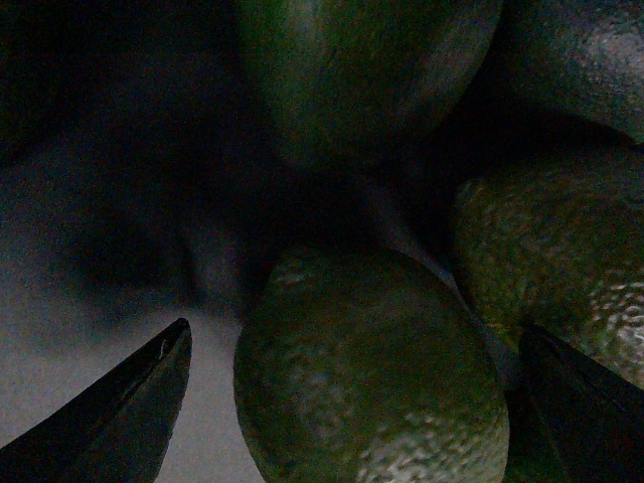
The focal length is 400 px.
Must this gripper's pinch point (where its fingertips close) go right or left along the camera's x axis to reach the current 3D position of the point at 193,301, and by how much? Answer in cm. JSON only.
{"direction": "left", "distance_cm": 4.5}

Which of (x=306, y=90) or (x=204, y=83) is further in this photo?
(x=204, y=83)

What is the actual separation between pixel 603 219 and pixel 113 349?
0.420 ft

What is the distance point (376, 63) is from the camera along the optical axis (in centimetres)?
6.8

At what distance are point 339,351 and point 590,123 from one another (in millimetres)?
89

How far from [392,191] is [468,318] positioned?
1.86 inches

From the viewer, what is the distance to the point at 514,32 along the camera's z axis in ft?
0.306

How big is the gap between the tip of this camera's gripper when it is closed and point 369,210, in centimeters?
4.2

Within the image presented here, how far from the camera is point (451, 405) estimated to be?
0.078m

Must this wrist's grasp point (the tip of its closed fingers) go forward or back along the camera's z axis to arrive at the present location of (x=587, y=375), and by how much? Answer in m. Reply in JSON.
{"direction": "back", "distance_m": 0.021}

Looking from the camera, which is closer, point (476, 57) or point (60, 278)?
point (476, 57)

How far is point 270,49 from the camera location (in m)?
0.069

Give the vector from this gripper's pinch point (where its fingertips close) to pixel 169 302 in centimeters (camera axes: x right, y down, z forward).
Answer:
(-5.1, -0.7, 1.2)

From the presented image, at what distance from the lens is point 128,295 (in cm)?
10.8

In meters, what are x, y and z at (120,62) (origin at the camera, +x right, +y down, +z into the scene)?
(-0.051, -0.046, 0.100)

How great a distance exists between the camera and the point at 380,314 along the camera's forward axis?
0.083 metres

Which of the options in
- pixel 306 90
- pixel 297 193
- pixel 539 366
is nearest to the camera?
pixel 306 90

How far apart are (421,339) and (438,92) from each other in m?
0.050

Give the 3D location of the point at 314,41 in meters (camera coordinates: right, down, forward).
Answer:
(-0.001, -0.033, 0.065)

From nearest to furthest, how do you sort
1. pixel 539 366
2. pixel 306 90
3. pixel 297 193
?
pixel 306 90 → pixel 539 366 → pixel 297 193

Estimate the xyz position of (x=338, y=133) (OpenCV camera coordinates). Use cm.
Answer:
(0.3, -2.2, 7.8)

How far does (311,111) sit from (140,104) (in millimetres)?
54

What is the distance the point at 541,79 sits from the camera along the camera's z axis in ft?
0.323

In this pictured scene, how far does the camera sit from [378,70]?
69 mm

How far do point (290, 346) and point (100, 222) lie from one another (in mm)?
63

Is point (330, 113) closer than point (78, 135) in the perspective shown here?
Yes

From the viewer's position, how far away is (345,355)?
78 mm
